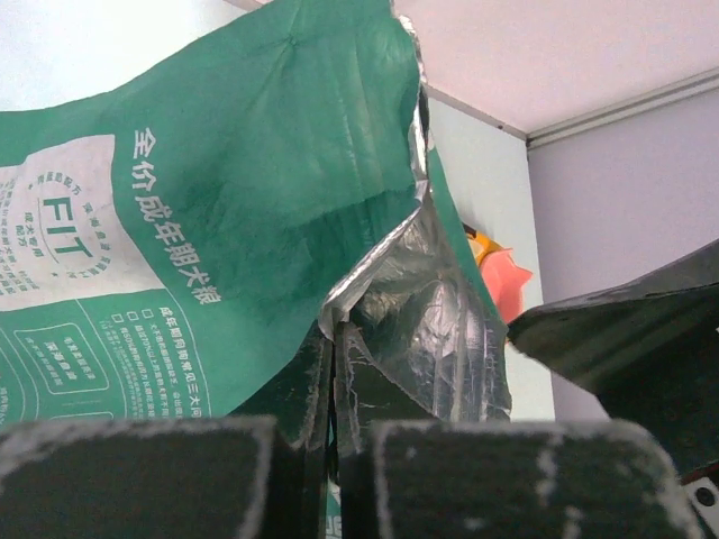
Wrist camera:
Prompt: Work out how far point (14, 478) is from the camera's viewpoint. In cm, please. Use a full sentence.
Response: In camera coordinates, point (14, 478) has a depth of 3.1 cm.

Prompt: Are the camera and point (574, 65) separated by more than 50 cm? True or false?
Response: True

Prompt: I'm wondering how far point (14, 70) is from point (84, 177). In cm, please. Use a full sentence.
Response: The distance separating point (84, 177) and point (14, 70) is roughly 30.5 cm.

Prompt: Depth-wise, point (84, 177) or point (14, 70): which comes first? Use a full sentence.
Response: Weighing point (84, 177) against point (14, 70) for camera distance, the nearer is point (84, 177).

Prompt: From where this photo was taken, how far away is point (672, 298)? In cm, please. Use a full sentence.
Response: From where the picture was taken, point (672, 298) is about 15.8 cm away.

Prompt: Less than 40 cm between the lens and point (558, 51)? True or false?
Response: False

Prompt: Please report the distance between the lens and point (455, 294). In cm, please. Use a full sentence.
Response: Relative to the camera, point (455, 294) sits at a depth of 14.8 cm.

Prompt: What distance separates point (672, 298) from point (455, 294)? In cm, please. Use a full sentence.
Response: A string stretched from point (672, 298) to point (455, 294) would measure 7.2 cm.

